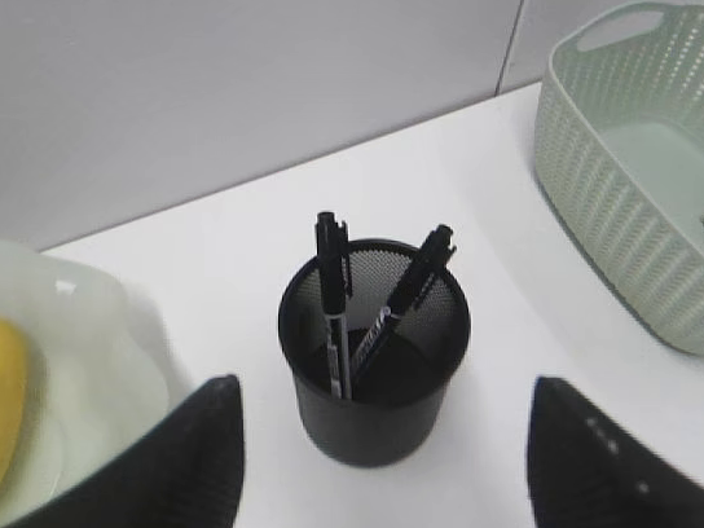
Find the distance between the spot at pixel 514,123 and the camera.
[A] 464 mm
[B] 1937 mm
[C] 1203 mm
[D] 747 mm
[A]
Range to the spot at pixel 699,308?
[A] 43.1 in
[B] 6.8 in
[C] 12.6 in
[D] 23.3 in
[C]
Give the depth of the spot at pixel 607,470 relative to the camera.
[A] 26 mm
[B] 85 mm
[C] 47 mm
[B]
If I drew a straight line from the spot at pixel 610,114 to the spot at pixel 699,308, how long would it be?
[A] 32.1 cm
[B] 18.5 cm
[B]
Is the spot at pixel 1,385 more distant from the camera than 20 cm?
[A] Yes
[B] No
[A]
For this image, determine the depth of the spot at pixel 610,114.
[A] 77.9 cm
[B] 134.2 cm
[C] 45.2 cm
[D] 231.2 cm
[C]
